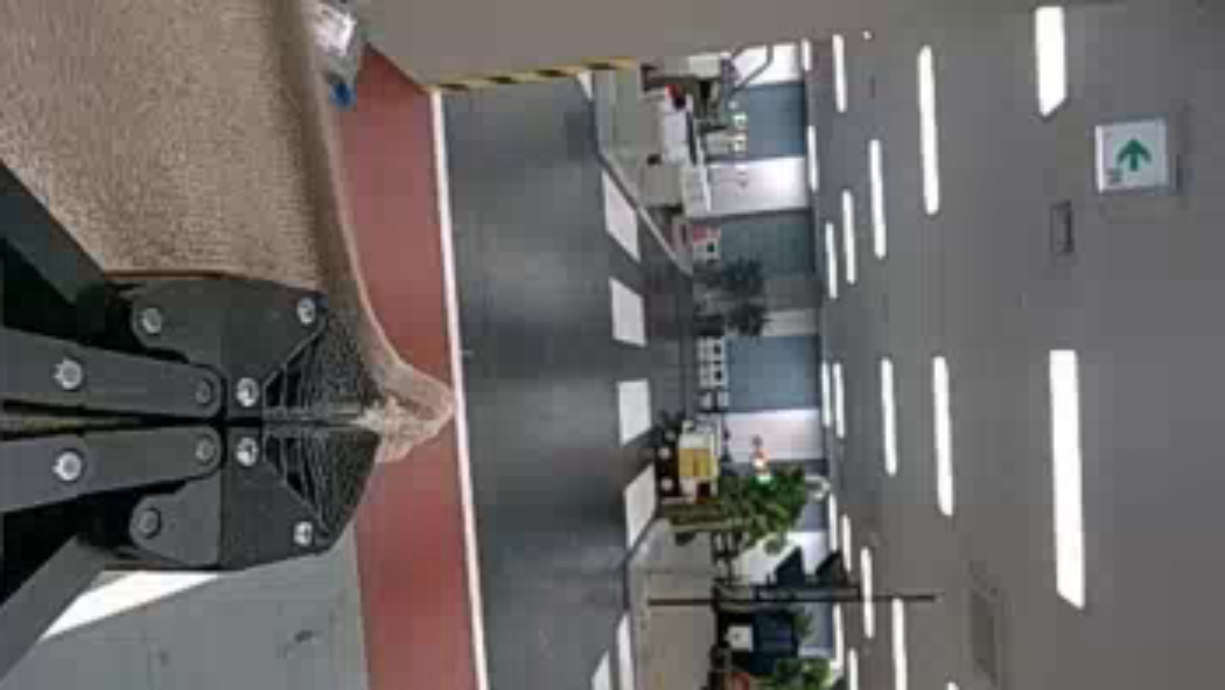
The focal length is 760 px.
### how wide would u say the white sign is
(in feet)
0.7 feet

### How much distance separates the camera from the white sign, in feet?
8.6 feet

